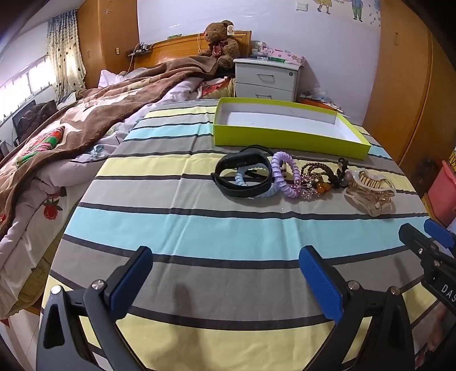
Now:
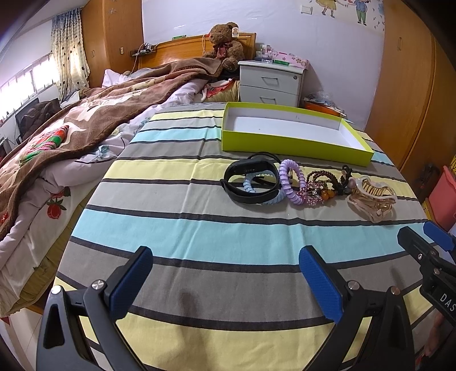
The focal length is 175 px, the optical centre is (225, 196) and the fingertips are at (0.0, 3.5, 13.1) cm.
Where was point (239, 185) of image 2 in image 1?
[230, 178]
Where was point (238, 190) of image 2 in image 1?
[229, 184]
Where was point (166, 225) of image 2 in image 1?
[156, 220]
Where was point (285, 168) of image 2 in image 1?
[277, 161]
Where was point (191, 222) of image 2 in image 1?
[181, 217]
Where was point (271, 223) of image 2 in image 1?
[264, 217]
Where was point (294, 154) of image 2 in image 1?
[288, 148]
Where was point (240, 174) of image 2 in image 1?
[232, 168]
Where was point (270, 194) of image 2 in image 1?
[262, 187]
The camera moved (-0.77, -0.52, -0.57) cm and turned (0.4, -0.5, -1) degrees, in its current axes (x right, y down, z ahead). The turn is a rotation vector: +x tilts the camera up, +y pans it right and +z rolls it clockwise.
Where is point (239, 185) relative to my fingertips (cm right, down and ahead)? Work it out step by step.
Same point in image 1: (230, 178)
Lens distortion: small
With the camera's turn undone = (230, 178) rotated by (-0.4, 0.5, 1) degrees = (232, 179)
Disparity in x = 232 - 239 = -7 px, too small to triangulate
Estimated depth: about 21.5 cm
Right of the camera = (x - centre x) * depth / focal length = (239 - 225) * 21.5 / 175 = 1.7 cm
Down from the camera = (y - centre y) * depth / focal length = (185 - 196) * 21.5 / 175 = -1.4 cm
Offset = (right, down, depth) - fingertips = (1.7, -1.4, 21.5) - (0.0, 3.5, 13.1) = (1.7, -4.9, 8.4) cm
Would closing now pinch that exact spot? no
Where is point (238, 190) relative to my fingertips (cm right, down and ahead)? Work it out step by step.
Same point in image 1: (229, 184)
Lens distortion: small
With the camera's turn undone = (229, 184) rotated by (-0.4, 0.5, 1) degrees = (231, 185)
Disparity in x = 231 - 238 = -7 px, too small to triangulate
Estimated depth: about 18.5 cm
Right of the camera = (x - centre x) * depth / focal length = (238 - 225) * 18.5 / 175 = 1.4 cm
Down from the camera = (y - centre y) * depth / focal length = (190 - 196) * 18.5 / 175 = -0.6 cm
Offset = (right, down, depth) - fingertips = (1.4, -0.6, 18.5) - (0.0, 3.5, 13.1) = (1.4, -4.1, 5.4) cm
Would closing now pinch that exact spot? no
